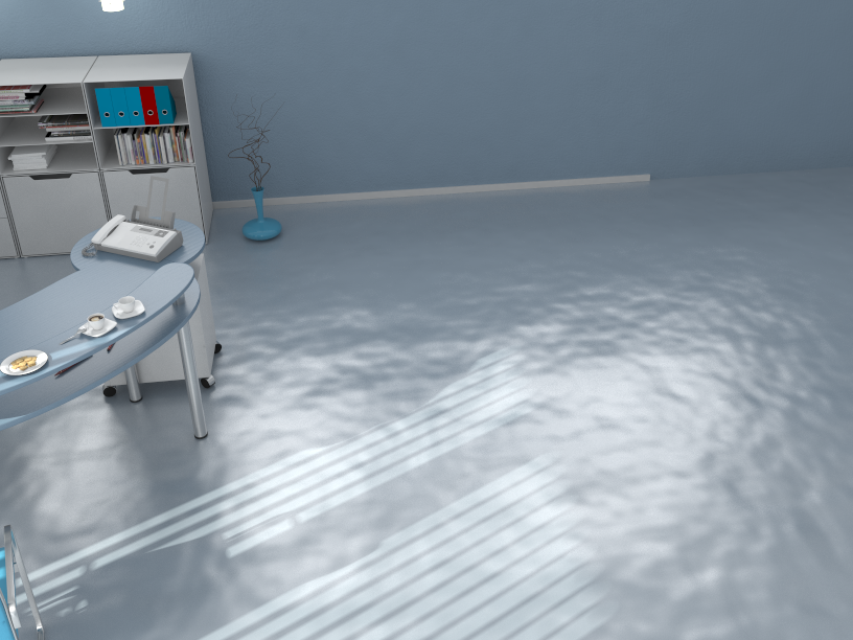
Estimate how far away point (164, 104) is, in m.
5.71
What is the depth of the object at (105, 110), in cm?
569.1
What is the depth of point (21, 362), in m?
3.44
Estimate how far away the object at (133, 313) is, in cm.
377.9
